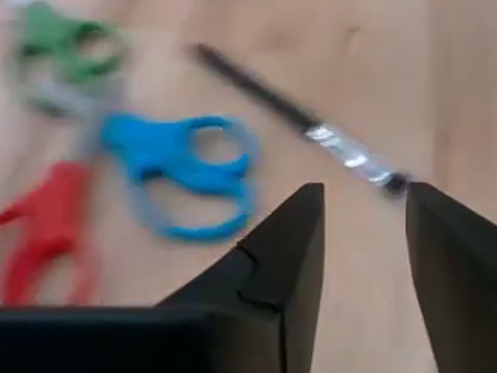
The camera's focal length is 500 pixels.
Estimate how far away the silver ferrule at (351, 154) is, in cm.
22.8
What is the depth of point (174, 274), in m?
0.19
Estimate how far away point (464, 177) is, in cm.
21.7
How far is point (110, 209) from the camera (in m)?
0.21
